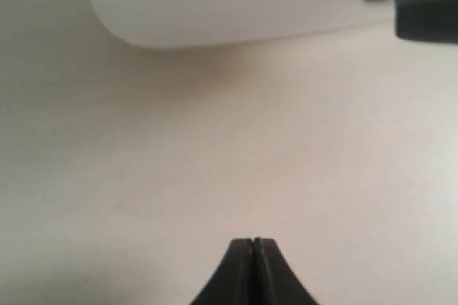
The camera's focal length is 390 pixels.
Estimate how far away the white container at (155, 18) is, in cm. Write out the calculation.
Real size ≈ 12.9 cm
Opposite edges: (100, 19), (389, 19)
Apparent size = 389 − 100 = 289 px
Distance = focal length × real size ÷ apparent size = 390 × 12.9 ÷ 289 = 17.4 cm
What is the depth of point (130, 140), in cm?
15.0
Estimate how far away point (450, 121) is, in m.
0.184
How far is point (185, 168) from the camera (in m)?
0.153
